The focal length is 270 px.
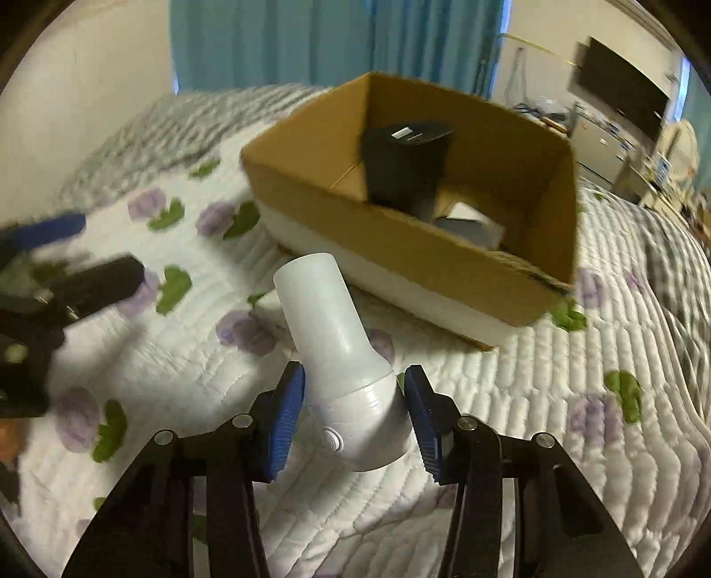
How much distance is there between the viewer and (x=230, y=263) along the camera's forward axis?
22.5 cm

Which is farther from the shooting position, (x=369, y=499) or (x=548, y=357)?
(x=548, y=357)

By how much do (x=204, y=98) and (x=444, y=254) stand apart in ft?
1.64

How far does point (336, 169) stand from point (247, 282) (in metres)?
0.15

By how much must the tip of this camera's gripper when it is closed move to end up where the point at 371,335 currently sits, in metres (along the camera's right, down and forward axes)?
(0.010, -0.011, 0.065)

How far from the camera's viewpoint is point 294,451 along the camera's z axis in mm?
141

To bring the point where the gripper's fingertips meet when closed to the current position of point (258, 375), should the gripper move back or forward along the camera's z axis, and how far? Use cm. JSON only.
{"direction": "forward", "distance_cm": 3.0}

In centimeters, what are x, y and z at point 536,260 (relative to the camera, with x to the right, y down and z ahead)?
(13.4, -2.8, 16.9)

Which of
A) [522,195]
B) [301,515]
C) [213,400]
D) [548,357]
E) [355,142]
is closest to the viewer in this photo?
[301,515]

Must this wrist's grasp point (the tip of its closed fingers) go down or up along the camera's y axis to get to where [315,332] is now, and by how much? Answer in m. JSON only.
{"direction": "up", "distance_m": 0.023}

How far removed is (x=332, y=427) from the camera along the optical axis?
0.10 m

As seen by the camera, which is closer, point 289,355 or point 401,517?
point 401,517

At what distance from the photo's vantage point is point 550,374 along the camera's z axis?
155 millimetres

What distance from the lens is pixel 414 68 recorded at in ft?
4.71

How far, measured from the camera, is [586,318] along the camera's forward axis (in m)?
0.16

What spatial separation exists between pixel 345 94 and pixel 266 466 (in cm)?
28.2

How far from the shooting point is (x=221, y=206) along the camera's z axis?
0.25m

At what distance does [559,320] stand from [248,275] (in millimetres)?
262

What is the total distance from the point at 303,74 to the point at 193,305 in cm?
145.4

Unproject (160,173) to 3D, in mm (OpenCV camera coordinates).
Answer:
(-218, -140, 226)

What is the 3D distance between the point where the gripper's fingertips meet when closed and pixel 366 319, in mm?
75

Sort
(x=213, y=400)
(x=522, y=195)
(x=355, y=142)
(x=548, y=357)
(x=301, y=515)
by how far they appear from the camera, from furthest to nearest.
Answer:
(x=355, y=142) > (x=522, y=195) > (x=548, y=357) > (x=213, y=400) > (x=301, y=515)

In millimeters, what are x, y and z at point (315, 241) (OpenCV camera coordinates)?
(-26, -39, 182)

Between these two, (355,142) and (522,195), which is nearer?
(522,195)

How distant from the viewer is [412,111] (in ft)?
0.77

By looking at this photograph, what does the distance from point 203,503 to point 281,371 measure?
0.10 meters

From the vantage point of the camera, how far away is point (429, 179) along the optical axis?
0.11 meters
